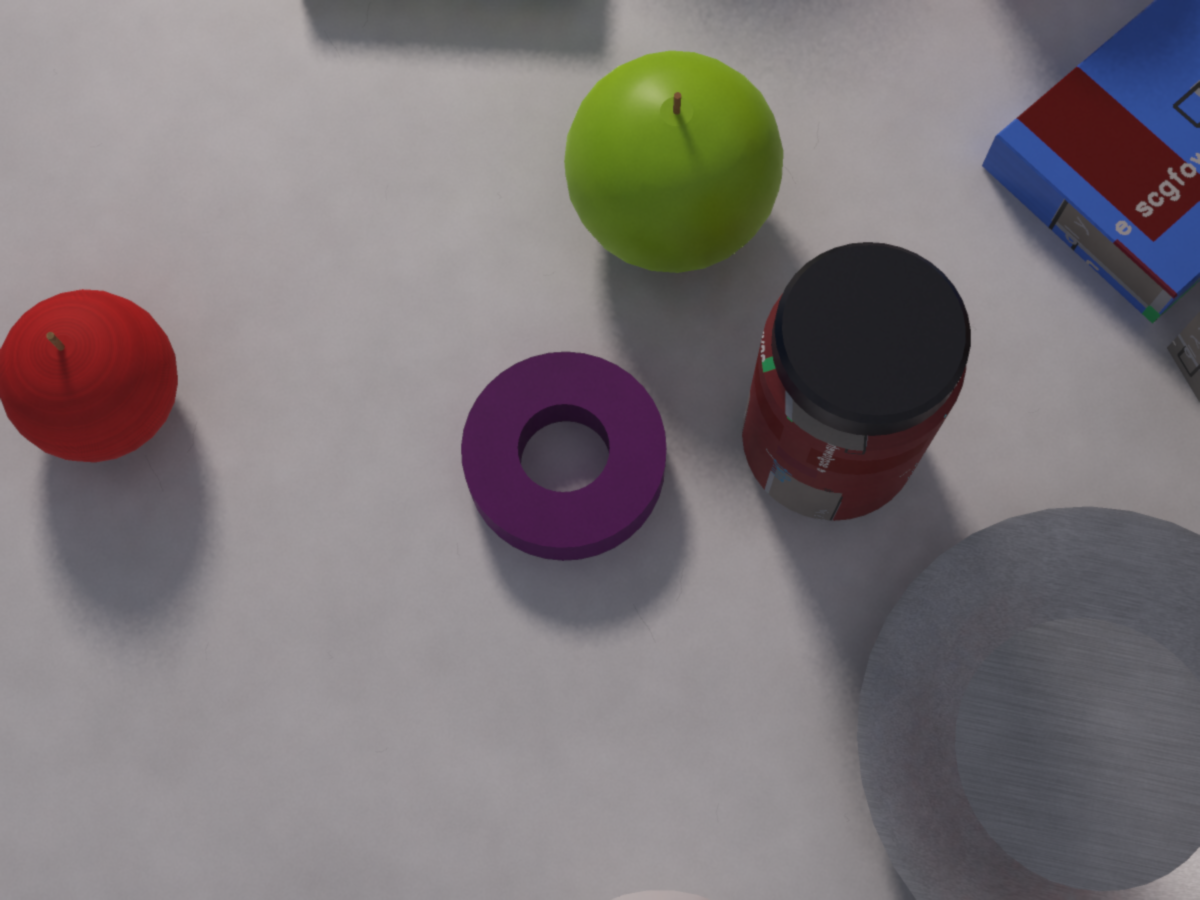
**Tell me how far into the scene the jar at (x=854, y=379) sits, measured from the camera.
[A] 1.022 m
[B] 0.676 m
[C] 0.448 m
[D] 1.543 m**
C

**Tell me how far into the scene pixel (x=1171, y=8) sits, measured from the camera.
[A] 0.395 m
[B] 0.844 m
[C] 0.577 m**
C

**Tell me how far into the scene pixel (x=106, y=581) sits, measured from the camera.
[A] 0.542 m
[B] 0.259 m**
A

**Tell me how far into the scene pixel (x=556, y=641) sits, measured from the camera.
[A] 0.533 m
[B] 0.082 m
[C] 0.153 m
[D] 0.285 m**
A

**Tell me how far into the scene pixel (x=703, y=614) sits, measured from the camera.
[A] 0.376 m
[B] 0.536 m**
B

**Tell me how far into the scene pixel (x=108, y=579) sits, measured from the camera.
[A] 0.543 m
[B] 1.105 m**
A

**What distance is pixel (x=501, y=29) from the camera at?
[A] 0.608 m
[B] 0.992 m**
A

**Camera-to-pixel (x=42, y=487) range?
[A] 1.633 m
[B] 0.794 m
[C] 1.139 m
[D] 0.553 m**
D

